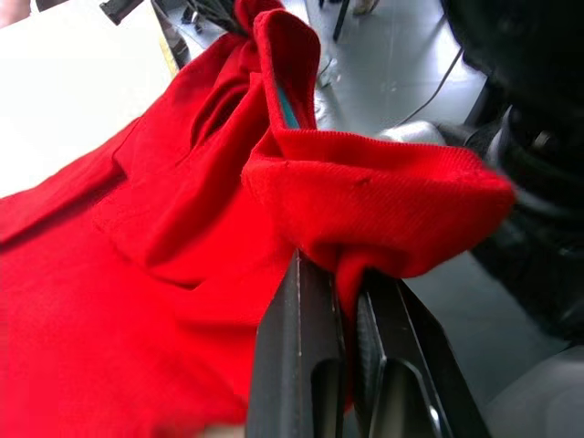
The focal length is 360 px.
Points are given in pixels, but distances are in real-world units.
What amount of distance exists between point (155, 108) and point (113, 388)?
0.181m

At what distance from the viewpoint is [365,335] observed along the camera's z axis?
6.4 cm

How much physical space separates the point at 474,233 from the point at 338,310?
0.027 metres

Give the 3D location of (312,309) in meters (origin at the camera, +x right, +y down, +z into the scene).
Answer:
(0.004, 0.016, 0.063)

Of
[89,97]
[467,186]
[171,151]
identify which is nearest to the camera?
[467,186]

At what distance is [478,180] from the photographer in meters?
0.060

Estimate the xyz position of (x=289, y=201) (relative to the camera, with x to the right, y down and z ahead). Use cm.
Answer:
(-0.1, -0.3, 6.8)

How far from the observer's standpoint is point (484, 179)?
0.060 metres

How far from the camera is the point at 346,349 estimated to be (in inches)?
2.70

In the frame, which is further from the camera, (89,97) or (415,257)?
(89,97)

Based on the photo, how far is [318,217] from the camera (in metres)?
0.066

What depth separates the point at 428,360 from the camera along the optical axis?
2.32 inches

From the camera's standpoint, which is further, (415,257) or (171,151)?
(171,151)

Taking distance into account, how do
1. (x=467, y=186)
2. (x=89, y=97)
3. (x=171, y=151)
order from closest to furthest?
(x=467, y=186) → (x=171, y=151) → (x=89, y=97)

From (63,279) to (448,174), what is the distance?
0.704 feet

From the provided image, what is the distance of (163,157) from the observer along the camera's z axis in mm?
213

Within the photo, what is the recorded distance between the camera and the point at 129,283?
6.94 inches

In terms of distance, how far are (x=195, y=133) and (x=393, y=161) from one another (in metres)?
0.185

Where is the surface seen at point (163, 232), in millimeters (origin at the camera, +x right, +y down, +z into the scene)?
(-55, 6, 154)

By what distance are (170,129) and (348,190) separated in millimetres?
199

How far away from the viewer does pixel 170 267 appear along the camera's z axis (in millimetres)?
156

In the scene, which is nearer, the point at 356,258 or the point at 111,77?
the point at 356,258

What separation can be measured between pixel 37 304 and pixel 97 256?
41 mm
